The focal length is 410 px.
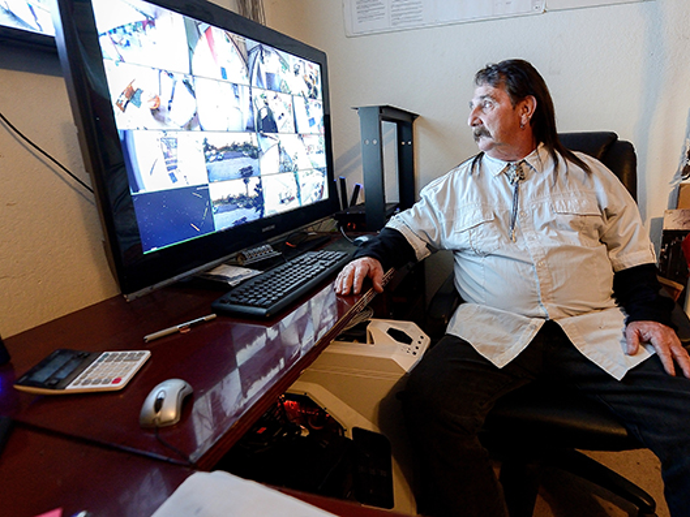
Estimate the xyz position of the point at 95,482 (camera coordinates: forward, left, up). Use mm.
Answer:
(504, 274, -252)

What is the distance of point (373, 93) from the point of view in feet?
6.28

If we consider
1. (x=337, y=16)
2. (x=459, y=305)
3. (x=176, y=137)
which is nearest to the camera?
(x=176, y=137)

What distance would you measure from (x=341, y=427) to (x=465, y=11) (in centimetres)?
166

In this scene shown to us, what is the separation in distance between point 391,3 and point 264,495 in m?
1.91

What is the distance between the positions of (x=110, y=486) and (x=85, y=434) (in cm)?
12

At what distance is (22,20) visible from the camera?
99 cm

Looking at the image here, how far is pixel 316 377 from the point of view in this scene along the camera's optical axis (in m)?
1.04

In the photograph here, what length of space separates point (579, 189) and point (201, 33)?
110cm

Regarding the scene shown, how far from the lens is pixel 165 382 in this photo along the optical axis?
25.0 inches

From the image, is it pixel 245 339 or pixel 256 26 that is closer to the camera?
pixel 245 339

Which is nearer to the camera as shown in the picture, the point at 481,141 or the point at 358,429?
the point at 358,429

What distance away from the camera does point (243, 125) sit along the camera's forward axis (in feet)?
3.90

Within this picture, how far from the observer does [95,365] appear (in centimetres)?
74

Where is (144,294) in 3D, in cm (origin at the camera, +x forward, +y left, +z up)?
(112, 50, -9)

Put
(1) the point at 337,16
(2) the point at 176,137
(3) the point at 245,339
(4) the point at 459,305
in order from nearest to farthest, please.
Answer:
(3) the point at 245,339 < (2) the point at 176,137 < (4) the point at 459,305 < (1) the point at 337,16

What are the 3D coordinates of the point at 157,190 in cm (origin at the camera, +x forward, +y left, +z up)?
(97, 40, 15)

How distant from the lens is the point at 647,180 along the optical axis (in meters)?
1.57

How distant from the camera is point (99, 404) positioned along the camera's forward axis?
0.65 metres

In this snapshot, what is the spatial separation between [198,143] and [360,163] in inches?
42.6

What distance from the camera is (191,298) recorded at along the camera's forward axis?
1061 mm

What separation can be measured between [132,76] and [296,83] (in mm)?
606

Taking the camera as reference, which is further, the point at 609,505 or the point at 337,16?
the point at 337,16
